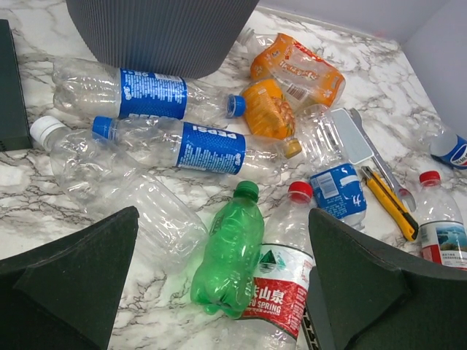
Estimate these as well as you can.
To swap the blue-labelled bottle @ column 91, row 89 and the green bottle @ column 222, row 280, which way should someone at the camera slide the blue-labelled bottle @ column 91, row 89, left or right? right
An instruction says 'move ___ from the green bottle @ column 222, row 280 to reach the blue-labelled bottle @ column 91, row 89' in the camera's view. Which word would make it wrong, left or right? right
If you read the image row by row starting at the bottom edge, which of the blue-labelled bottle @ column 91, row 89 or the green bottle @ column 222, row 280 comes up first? the green bottle
